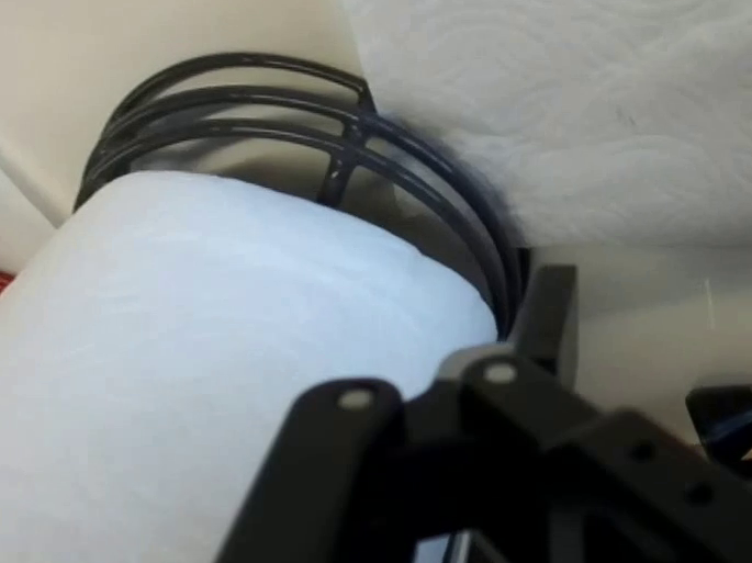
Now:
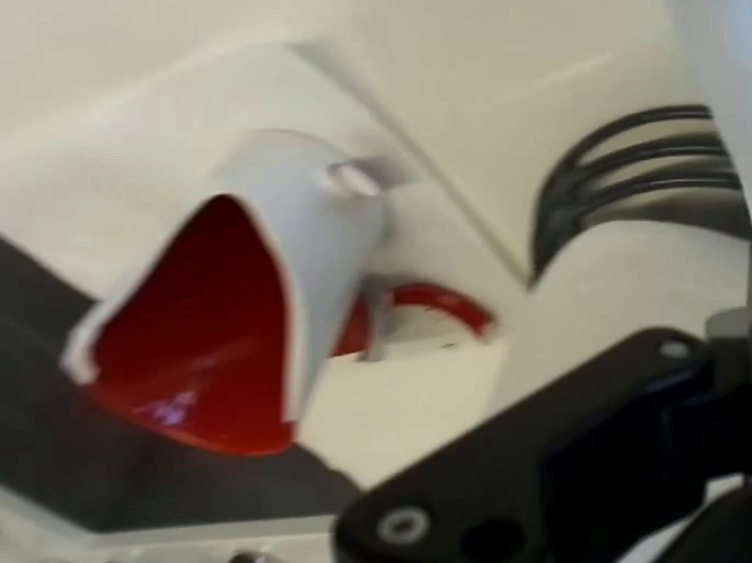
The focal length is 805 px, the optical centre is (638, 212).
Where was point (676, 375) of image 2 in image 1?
on the gripper
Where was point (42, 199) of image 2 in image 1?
out of view
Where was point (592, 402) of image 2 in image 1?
on the gripper
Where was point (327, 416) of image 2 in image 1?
out of view
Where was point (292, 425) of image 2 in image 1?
out of view
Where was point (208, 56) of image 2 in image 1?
out of view
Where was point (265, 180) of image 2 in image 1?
out of view
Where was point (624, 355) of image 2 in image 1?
on the gripper
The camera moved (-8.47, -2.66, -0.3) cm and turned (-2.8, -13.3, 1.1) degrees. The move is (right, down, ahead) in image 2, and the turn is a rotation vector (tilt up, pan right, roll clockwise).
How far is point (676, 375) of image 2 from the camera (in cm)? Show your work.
In image 1: it moves with the camera, so can't triangulate
Depth by eye ≈ 11.4 cm
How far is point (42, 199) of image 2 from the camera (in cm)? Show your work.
In image 1: out of view, so can't triangulate
Depth by eye ≈ 41.0 cm
